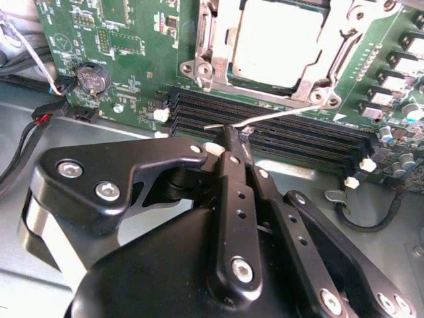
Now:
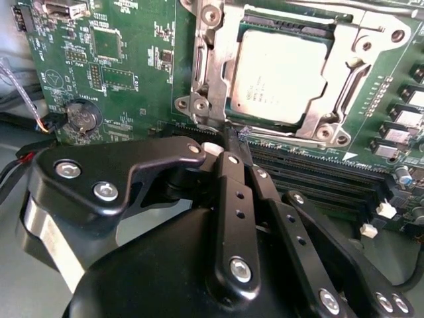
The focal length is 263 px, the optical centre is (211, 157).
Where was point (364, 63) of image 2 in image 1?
[356, 31]
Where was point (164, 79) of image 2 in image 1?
[170, 44]
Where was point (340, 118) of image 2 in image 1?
[333, 82]
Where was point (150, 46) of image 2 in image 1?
[156, 11]
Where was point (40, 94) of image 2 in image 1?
[49, 57]
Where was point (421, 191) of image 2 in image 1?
[401, 148]
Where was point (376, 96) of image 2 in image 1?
[366, 62]
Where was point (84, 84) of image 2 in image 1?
[92, 48]
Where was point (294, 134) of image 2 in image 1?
[290, 97]
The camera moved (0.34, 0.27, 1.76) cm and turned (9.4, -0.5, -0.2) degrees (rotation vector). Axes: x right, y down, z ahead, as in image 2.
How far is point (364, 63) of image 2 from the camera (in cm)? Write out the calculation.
Same point in image 1: (356, 31)
Lens distortion: small
Corrected for the turn = (356, 31) rotated by (-9.4, 0.5, 0.2) degrees = (350, 81)
Shift in y = 81 − 63 = 18 px
Pixels from centre = 81 − 157 = -76 px
Depth = (focal length × move down − pixels from centre × move ahead) ÷ shift = (263 × 0.27 − (-76) × 1.76) ÷ 18 = (71.01 − (-133.76)) ÷ 18 = 204.77 ÷ 18 = 11.4 cm
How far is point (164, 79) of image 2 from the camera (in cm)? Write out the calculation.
Same point in image 1: (170, 44)
Lens distortion: small
Corrected for the turn = (170, 44) rotated by (-9.4, 0.5, 0.2) degrees = (175, 92)
Shift in y = 92 − 79 = 13 px
Pixels from centre = 92 − 157 = -65 px
Depth = (focal length × move down − pixels from centre × move ahead) ÷ shift = (263 × 0.27 − (-65) × 1.76) ÷ 13 = (71.01 − (-114.4)) ÷ 13 = 185.41 ÷ 13 = 14.3 cm
